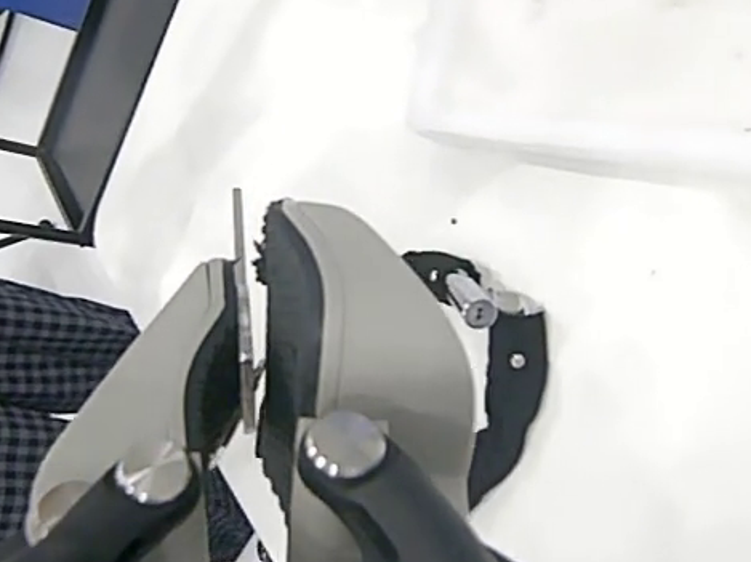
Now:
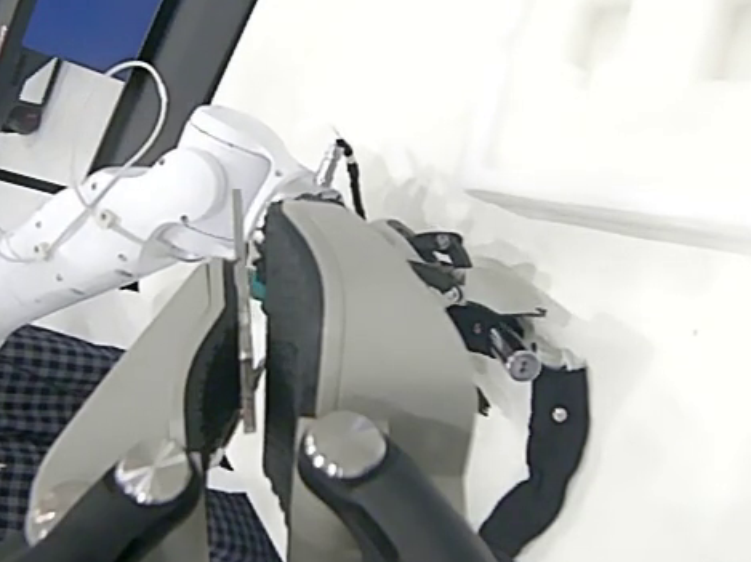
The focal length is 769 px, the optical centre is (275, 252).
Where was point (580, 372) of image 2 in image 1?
[538, 316]
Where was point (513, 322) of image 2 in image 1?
[469, 267]
